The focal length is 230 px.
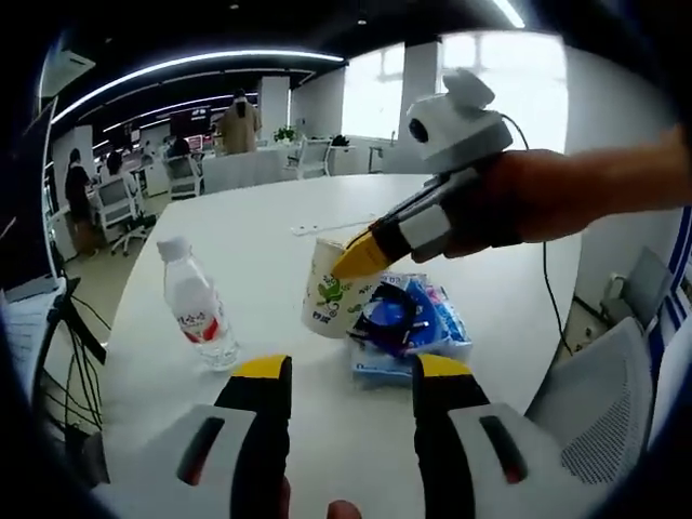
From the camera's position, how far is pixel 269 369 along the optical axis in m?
0.089

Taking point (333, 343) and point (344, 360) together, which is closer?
point (344, 360)

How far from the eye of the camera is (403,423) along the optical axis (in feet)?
0.625

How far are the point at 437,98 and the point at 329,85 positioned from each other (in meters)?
5.646

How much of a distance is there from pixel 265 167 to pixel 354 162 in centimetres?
266.4

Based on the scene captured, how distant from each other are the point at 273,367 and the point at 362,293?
11.3cm

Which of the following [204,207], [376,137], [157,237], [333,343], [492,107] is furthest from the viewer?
[376,137]

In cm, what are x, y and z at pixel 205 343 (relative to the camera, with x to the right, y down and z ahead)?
(-15.3, 8.9, 19.1)

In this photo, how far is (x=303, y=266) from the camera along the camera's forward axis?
0.433m

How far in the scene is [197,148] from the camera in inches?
94.57

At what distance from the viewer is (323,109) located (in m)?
4.631

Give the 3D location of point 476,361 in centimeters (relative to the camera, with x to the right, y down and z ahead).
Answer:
(17.0, 14.3, 25.7)

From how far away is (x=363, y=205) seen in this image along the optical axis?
77.3cm

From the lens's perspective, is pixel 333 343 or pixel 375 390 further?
pixel 333 343

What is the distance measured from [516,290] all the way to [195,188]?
116.21 inches

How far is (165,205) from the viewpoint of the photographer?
294.9 cm

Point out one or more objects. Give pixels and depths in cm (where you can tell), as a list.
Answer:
- coiled black cable [387, 310]
- blue plastic packet [427, 324]: 28.9 cm
- clear water bottle [198, 315]
- paper cup [327, 303]: 19.3 cm
- white counter [260, 238]: 52.5 cm

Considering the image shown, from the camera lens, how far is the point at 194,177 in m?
2.069
